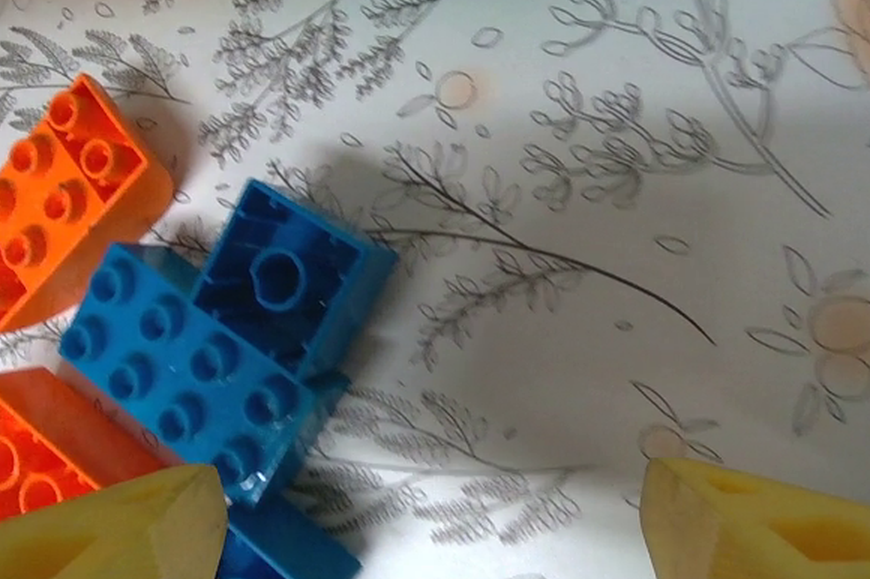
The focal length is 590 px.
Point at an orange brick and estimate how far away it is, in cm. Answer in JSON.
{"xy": [80, 186], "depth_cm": 14.1}
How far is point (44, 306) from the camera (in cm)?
15.4
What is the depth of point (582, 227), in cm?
12.7
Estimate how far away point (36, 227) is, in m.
0.144
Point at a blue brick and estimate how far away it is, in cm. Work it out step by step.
Pixel: (200, 386)
Endpoints: (89, 292), (306, 451)
Apparent size = sqrt((306 - 89)^2 + (451 - 292)^2) = 269 px
Physical size: about 6.2 cm
Depth = focal length * physical size / apparent size = 590 * 6.2 / 269 = 13.6 cm
